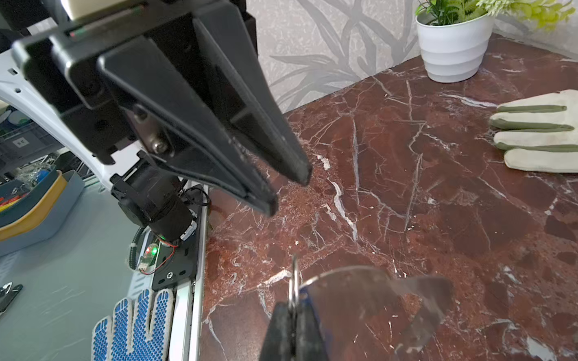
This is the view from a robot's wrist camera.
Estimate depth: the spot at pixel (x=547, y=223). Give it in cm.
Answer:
The spot at pixel (x=547, y=223) sits about 31.3 centimetres away.
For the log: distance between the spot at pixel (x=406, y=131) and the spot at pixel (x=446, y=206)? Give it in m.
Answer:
It's about 0.167 metres.
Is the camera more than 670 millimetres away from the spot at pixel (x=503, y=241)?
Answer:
No.
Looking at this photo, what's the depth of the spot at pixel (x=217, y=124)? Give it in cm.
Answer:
Depth: 10.2 centimetres.
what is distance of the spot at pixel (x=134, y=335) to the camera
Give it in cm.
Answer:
I'd say 38.5 centimetres.
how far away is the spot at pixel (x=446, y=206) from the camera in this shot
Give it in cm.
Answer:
Somewhere near 36.7 centimetres.
